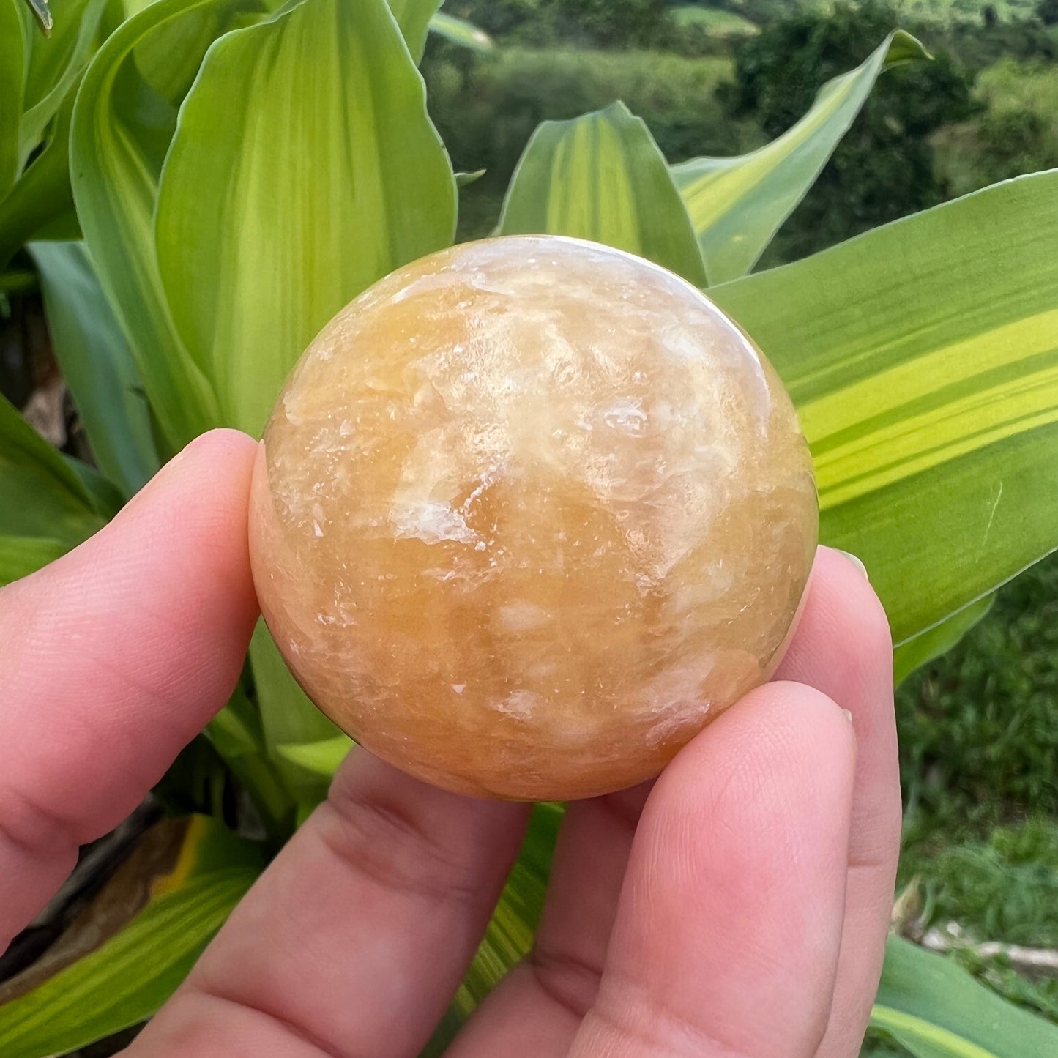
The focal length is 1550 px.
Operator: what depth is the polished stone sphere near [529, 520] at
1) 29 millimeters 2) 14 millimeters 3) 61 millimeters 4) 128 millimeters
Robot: 4)
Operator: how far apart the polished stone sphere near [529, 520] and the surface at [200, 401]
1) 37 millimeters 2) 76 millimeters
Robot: 2)
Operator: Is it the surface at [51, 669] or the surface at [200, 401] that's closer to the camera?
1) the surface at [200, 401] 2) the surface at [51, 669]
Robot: 2)
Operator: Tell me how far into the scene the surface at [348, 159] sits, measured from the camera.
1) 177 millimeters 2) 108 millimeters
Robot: 1)
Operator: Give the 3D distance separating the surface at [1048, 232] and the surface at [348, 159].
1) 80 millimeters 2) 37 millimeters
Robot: 1)
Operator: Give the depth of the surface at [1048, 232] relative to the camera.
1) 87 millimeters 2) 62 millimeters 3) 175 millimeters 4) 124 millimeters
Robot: 3)
